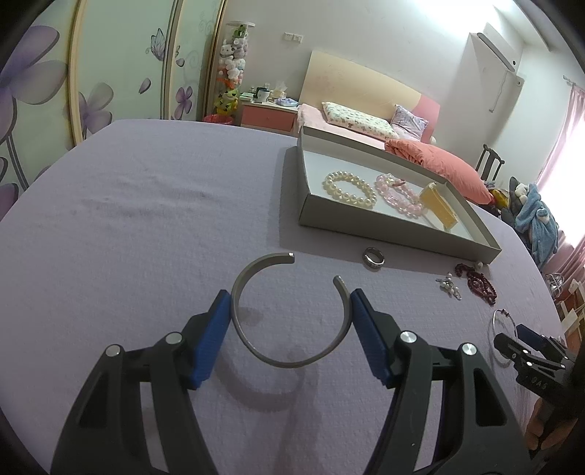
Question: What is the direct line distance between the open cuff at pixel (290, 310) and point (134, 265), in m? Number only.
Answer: 0.118

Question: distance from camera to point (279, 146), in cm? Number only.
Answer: 32.4

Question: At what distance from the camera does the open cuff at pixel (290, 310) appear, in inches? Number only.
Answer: 5.7

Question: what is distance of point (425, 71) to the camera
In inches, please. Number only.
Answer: 59.4

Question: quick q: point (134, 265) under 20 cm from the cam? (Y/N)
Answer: Y

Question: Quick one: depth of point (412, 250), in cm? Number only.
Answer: 22.4

